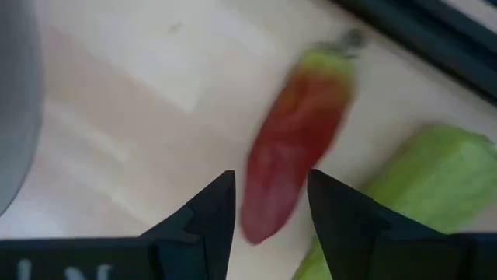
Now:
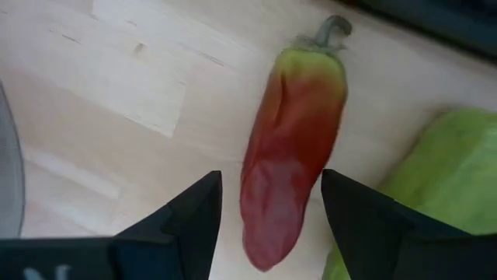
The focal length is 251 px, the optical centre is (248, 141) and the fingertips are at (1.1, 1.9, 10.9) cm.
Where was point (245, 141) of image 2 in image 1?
[256, 126]
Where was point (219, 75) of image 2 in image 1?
[244, 65]
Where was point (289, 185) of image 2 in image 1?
[292, 167]
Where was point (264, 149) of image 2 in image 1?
[276, 131]
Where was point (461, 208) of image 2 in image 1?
[430, 208]
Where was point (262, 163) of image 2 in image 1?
[271, 143]
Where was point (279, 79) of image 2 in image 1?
[302, 73]
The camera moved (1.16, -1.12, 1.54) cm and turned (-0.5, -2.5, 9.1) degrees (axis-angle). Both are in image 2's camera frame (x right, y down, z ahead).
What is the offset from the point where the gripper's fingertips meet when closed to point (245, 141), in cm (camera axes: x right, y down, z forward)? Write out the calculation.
Same point in image 1: (256, 126)
Lens distortion: small
With the camera's turn undone = (256, 126) rotated by (0.5, 2.5, -9.1) degrees = (264, 122)
Parallax in x = 264 - 245 = 19 px
Pixels from centre = 264 - 248 = 16 px
Depth = (focal length * move right - pixels from centre * move ahead) / parallax = (251 * 1.16 - 16 * 1.54) / 19 = (291.16 - 24.64) / 19 = 266.52 / 19 = 14.0 cm
Right of the camera = (x - centre x) * depth / focal length = (245 - 248) * 14.0 / 251 = -0.2 cm
Down from the camera = (y - centre y) * depth / focal length = (141 - 141) * 14.0 / 251 = 0.0 cm
Offset = (right, down, depth) - fingertips = (-0.2, 0.0, 14.0) - (1.1, 1.9, 10.9) = (-1.3, -1.9, 3.1) cm
Between the fingers? no
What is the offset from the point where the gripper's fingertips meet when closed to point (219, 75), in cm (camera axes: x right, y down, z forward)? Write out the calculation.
Same point in image 1: (244, 65)
Lens distortion: small
With the camera's turn undone = (244, 65) rotated by (0.5, 2.5, -9.1) degrees = (243, 63)
Parallax in x = 243 - 219 = 24 px
Pixels from centre = 243 - 248 = -5 px
Depth = (focal length * move right - pixels from centre * move ahead) / parallax = (251 * 1.16 - (-5) * 1.54) / 24 = (291.16 - (-7.7)) / 24 = 298.86 / 24 = 12.5 cm
Right of the camera = (x - centre x) * depth / focal length = (219 - 248) * 12.5 / 251 = -1.4 cm
Down from the camera = (y - centre y) * depth / focal length = (75 - 141) * 12.5 / 251 = -3.3 cm
Offset = (right, down, depth) - fingertips = (-1.4, -3.3, 12.5) - (1.1, 1.9, 10.9) = (-2.5, -5.2, 1.6) cm
Between the fingers? no
